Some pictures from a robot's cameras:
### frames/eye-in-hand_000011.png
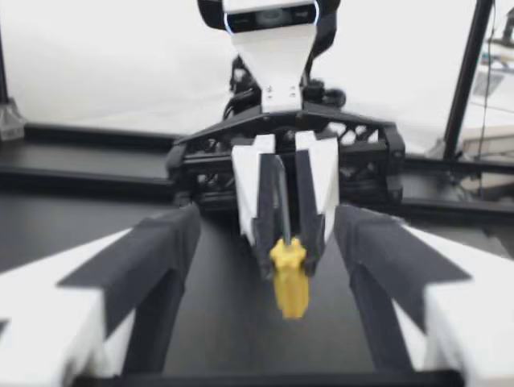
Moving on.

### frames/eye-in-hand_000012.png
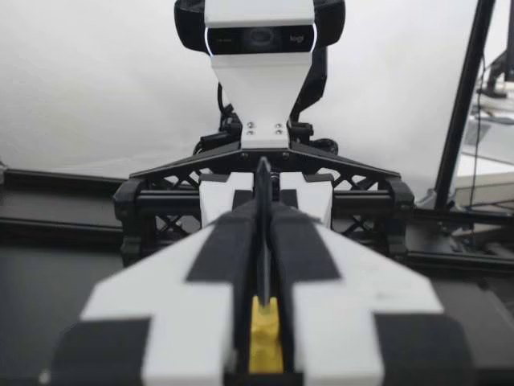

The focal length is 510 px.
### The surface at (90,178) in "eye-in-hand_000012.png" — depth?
The surface at (90,178) in "eye-in-hand_000012.png" sits about 31.5 inches away.

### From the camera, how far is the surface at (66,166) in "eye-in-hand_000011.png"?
29.3 inches from the camera.

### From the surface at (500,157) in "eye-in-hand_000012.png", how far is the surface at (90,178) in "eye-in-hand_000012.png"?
About 32.9 inches apart.

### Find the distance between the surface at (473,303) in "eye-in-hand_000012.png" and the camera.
Approximately 23.7 inches.

